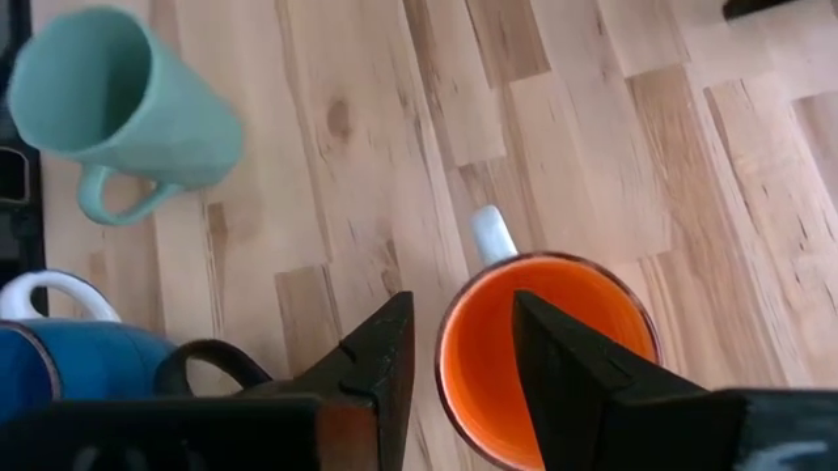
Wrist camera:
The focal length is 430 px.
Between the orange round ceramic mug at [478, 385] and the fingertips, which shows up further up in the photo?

the fingertips

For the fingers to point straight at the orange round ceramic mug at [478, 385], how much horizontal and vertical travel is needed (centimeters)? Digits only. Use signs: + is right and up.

[1.1, -6.7]

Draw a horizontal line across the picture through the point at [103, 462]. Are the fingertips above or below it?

above

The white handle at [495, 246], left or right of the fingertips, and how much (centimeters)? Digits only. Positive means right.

1.9

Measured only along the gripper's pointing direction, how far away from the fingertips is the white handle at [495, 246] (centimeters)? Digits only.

7.9

